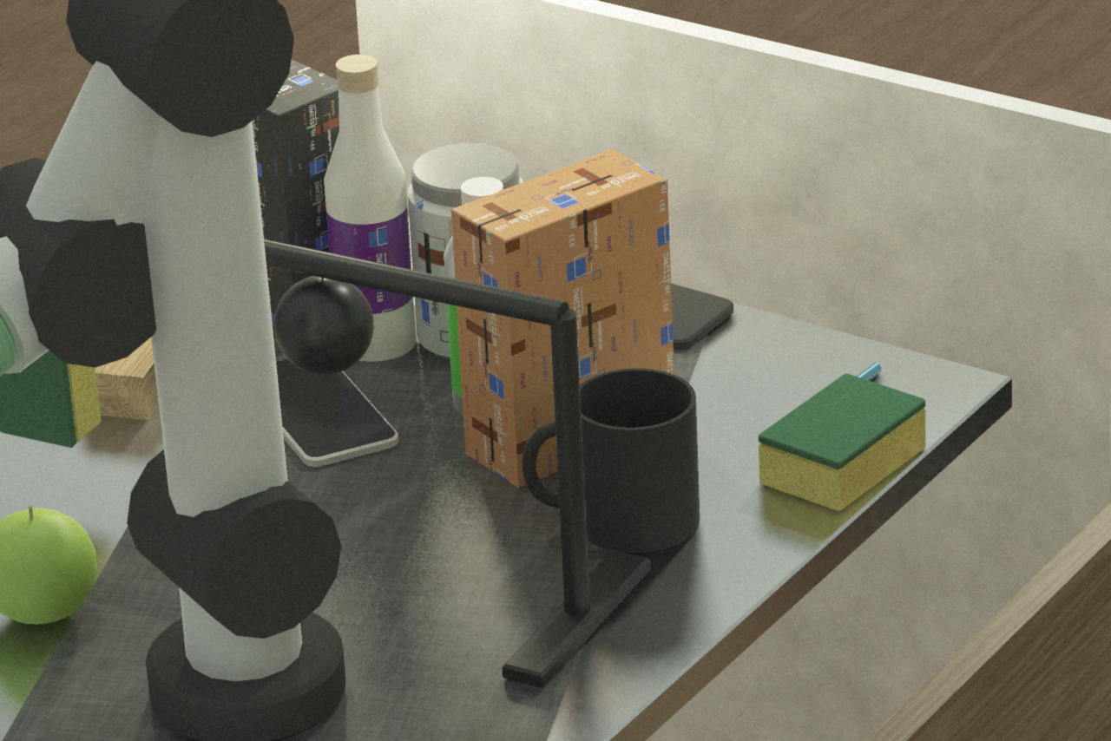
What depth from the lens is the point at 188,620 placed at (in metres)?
2.864

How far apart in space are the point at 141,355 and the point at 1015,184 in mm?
670

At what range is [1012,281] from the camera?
3389 millimetres

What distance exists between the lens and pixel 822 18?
5.763 metres

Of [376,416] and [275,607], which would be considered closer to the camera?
[275,607]

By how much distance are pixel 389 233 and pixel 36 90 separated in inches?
98.00

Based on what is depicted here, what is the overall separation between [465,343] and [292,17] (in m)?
2.762

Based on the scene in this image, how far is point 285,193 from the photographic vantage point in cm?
326.4

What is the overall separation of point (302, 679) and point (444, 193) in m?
0.498

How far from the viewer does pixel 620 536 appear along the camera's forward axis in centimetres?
304.6

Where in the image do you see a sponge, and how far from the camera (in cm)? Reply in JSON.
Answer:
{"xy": [842, 442], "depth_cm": 309.3}

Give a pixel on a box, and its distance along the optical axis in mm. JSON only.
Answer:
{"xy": [577, 259], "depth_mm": 3085}

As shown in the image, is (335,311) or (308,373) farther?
(308,373)

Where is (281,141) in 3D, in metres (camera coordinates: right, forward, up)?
(-0.200, 3.244, 0.167)

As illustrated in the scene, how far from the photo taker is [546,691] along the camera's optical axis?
114.33 inches

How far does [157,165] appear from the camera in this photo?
8.819 feet

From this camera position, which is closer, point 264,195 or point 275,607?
point 275,607

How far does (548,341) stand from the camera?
309.7cm

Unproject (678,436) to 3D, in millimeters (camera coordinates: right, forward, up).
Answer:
(84, 3019, -45)
